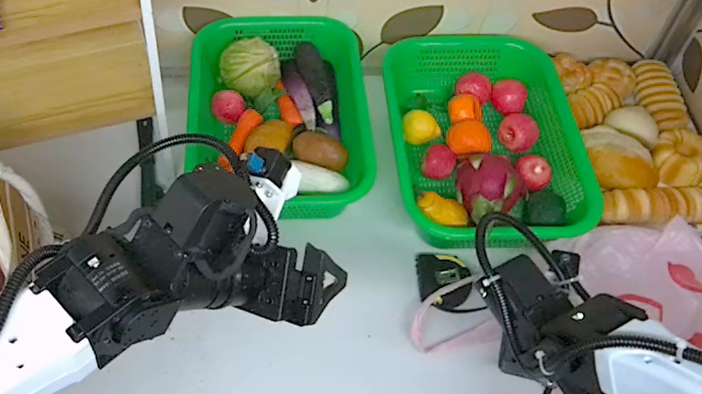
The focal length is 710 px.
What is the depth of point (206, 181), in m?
0.528
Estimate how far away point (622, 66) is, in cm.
117.4
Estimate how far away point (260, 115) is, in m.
1.126
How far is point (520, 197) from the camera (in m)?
0.990
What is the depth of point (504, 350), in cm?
80.3
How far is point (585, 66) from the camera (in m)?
1.177
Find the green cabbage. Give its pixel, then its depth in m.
(250, 64), 1.117 m
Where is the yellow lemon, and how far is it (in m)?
(420, 127), 1.091 m
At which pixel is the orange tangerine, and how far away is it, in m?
(469, 136), 1.062 m
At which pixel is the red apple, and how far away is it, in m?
(519, 134), 1.068 m
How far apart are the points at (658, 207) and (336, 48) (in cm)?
53.1
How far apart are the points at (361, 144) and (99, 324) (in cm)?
61.1
